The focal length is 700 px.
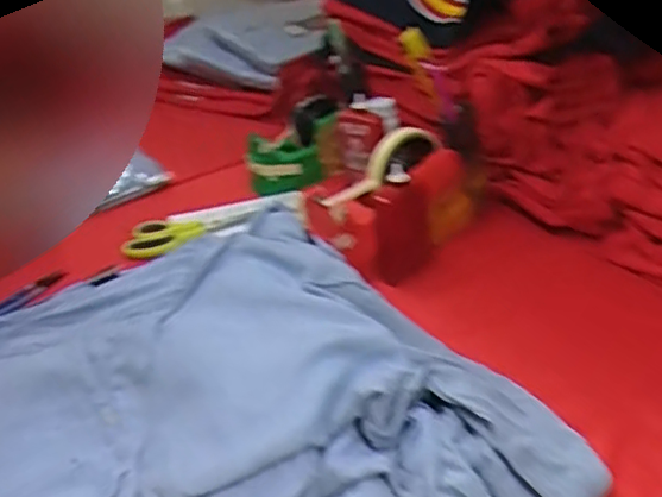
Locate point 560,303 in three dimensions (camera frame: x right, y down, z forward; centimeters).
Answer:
(21.8, 5.2, 66.8)

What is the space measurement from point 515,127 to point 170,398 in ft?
1.469

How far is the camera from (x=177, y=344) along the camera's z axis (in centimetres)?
55.8

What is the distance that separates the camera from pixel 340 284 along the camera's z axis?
59.0 centimetres

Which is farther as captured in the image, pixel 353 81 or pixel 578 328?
pixel 353 81

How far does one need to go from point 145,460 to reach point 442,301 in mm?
312

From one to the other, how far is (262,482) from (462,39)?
0.547 metres

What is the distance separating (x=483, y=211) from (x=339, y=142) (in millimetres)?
206

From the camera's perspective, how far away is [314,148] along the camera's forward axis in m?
0.907

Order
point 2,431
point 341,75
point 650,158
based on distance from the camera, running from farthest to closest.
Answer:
point 341,75
point 650,158
point 2,431

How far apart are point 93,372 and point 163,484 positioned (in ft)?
0.446

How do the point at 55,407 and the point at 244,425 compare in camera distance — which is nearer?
the point at 244,425

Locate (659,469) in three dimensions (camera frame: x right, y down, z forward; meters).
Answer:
(0.233, 0.156, 0.499)

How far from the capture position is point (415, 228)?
0.689 metres

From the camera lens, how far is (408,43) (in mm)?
685

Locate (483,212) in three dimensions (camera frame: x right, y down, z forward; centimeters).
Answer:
(16.8, -4.0, 77.7)

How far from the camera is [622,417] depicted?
0.547m

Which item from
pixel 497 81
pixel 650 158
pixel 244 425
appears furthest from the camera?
pixel 497 81

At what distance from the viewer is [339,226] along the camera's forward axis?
673 mm

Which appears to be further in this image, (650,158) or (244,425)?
(650,158)

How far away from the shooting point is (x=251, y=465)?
455 millimetres

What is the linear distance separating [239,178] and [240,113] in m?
0.106

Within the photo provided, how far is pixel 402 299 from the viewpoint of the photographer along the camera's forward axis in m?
0.672
